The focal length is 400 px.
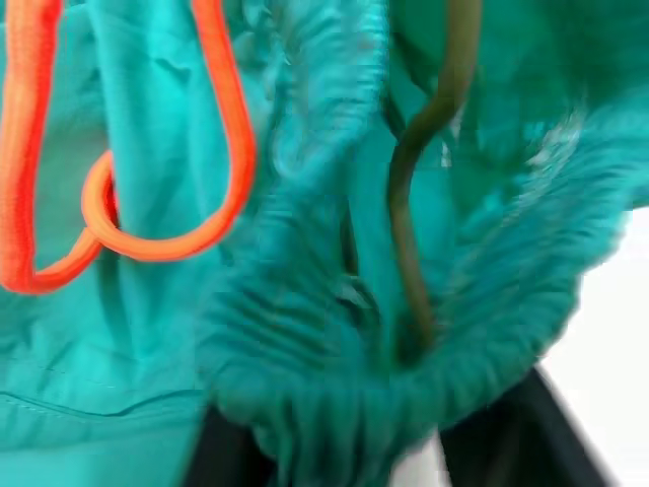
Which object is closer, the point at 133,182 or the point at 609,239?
the point at 609,239

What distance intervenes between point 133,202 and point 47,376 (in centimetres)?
6.5

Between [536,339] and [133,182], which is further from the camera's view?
[133,182]

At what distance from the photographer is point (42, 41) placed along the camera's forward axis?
0.263ft

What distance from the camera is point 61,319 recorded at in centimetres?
11.7

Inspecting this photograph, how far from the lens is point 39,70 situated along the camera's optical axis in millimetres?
81

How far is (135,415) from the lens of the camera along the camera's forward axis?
0.380 feet

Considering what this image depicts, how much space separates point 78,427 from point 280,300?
92 mm

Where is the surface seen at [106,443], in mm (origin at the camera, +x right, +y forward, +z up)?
(-61, 114, -57)

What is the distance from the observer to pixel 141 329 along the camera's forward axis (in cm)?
11.4

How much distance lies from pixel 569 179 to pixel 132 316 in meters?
0.113

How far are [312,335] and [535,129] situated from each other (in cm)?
7.0

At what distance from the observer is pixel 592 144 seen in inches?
3.00

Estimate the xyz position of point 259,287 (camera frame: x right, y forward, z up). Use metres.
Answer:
(-0.010, 0.067, -0.007)

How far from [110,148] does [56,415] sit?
8.0 centimetres

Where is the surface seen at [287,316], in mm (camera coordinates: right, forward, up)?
(-6, 68, -12)

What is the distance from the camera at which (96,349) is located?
0.387 feet

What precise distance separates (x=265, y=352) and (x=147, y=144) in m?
0.066

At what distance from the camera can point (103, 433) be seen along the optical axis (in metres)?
0.115

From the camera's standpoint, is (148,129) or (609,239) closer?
(609,239)

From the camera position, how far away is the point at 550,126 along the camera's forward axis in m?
0.090
